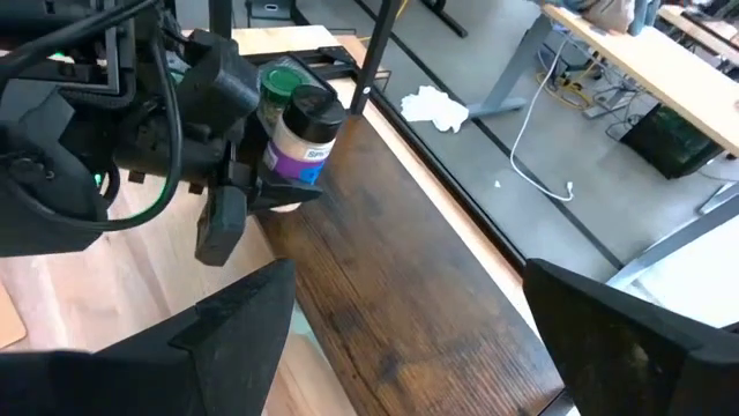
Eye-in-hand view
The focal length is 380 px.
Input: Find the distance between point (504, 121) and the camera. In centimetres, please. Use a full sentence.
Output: From where the picture was taken, point (504, 121) is about 242.0 centimetres away.
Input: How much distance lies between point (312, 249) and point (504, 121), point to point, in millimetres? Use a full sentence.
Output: The segment joining point (312, 249) and point (504, 121) has a length of 2318 millimetres.
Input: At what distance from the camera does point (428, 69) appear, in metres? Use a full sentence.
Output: From the viewpoint of this photo, point (428, 69) is 2.516 metres away.
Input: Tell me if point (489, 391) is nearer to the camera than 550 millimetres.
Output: Yes.
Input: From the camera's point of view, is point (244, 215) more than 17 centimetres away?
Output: Yes.
